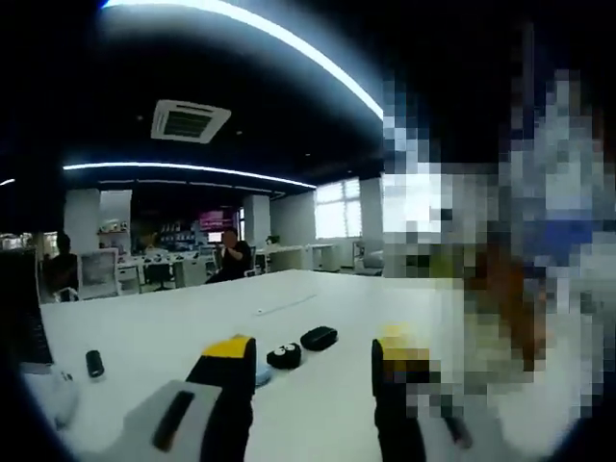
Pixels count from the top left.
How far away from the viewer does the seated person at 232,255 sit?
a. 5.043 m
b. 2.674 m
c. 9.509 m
b. 2.674 m

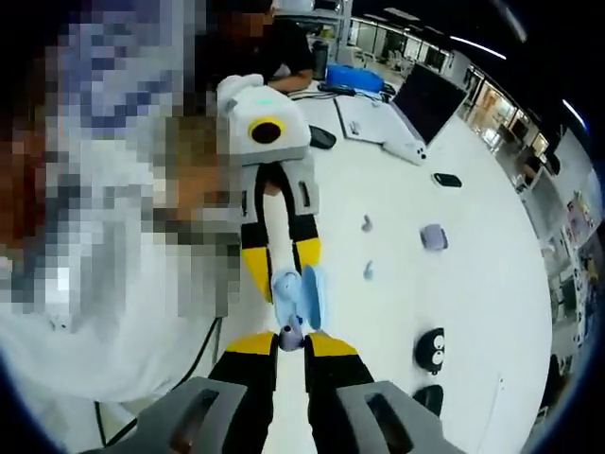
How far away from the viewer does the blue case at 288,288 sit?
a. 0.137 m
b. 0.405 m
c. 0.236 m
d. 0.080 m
a. 0.137 m

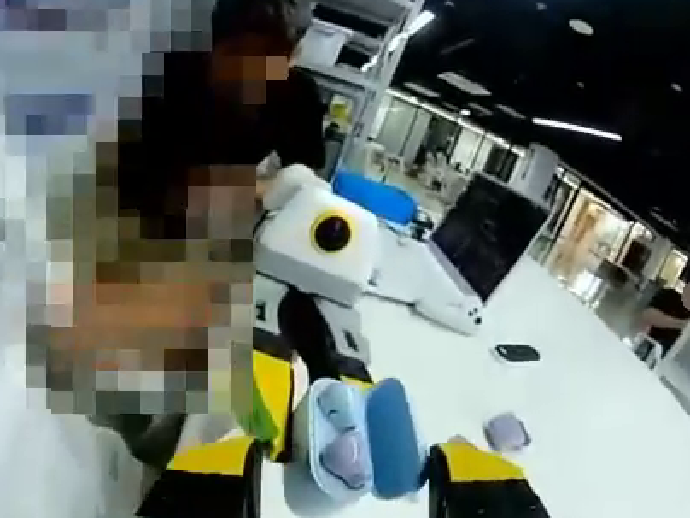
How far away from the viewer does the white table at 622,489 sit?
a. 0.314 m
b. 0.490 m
a. 0.314 m

